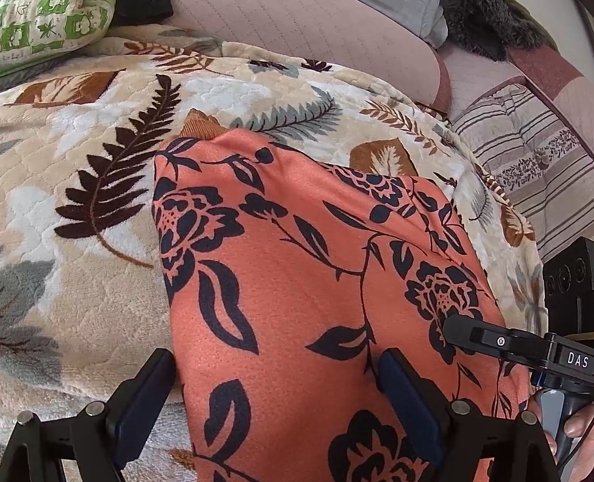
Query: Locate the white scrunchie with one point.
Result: I don't see any white scrunchie in this image.
Query: Estimate how far point <252, 297> lies from point <437, 120> in the physical scene.
Result: approx. 70.1 cm
Query: How far back from the lens is the leaf-patterned blanket at <52, 201>?
Result: approx. 12.9 cm
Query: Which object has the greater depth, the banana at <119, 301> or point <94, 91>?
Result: I can't tell, because I don't see any banana.
